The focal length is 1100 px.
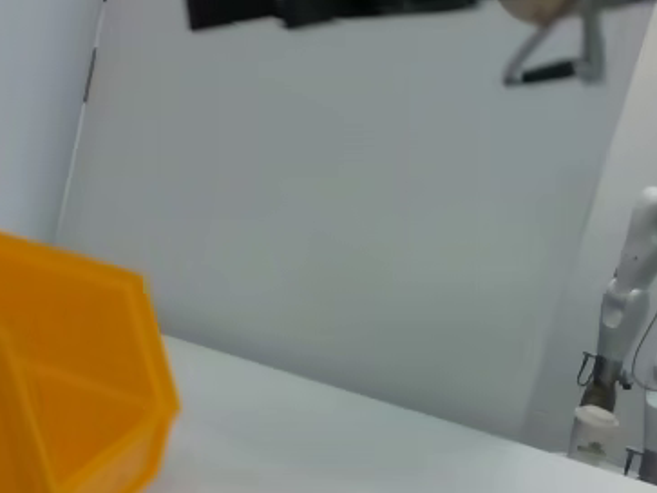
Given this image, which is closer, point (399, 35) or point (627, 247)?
point (399, 35)

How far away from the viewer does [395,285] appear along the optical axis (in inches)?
33.93

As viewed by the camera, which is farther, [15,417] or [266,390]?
[266,390]

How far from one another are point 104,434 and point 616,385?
2.034 meters

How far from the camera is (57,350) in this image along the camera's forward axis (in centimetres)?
54.8

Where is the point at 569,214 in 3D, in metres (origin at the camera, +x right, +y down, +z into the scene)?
(0.177, -0.023, 0.836)

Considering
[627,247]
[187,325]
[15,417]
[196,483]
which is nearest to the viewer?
[15,417]

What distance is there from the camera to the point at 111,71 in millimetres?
883

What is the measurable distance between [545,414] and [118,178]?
1.894 m

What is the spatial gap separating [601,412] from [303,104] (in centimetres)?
164.1

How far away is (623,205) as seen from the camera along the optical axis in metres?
2.508

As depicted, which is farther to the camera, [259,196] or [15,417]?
[259,196]

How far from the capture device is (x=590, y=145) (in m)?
0.827

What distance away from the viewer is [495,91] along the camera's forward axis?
32.75 inches

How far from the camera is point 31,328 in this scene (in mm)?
549

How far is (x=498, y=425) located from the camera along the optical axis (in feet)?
2.830

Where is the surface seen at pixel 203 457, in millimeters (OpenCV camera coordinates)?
(-74, 126, 652)

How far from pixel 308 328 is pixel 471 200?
0.534 ft

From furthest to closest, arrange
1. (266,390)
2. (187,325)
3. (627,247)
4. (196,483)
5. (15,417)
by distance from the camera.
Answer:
1. (627,247)
2. (187,325)
3. (266,390)
4. (196,483)
5. (15,417)

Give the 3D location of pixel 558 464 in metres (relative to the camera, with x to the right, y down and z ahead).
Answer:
(0.162, 0.155, 0.798)

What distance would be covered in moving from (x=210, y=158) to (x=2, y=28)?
206 mm

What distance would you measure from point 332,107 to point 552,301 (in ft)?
0.730

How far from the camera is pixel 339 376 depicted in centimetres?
87.8
